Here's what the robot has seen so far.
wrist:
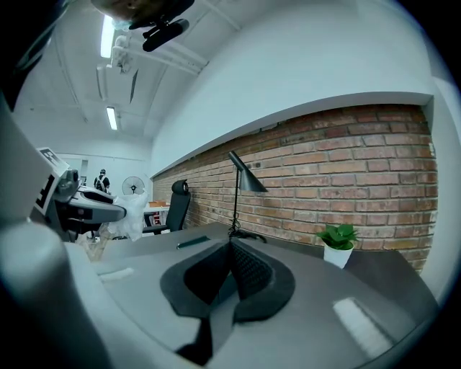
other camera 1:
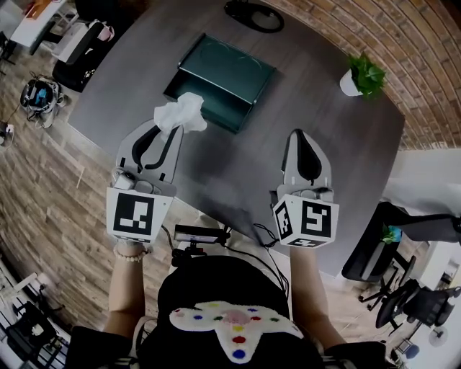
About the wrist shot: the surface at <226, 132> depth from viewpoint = 71.9 centimeters
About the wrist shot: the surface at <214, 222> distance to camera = 90.9 centimeters
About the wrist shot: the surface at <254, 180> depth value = 54.2 centimeters
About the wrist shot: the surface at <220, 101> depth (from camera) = 78.5 centimeters
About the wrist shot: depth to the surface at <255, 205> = 70.0 centimeters
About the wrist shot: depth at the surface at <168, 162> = 169.6 centimeters
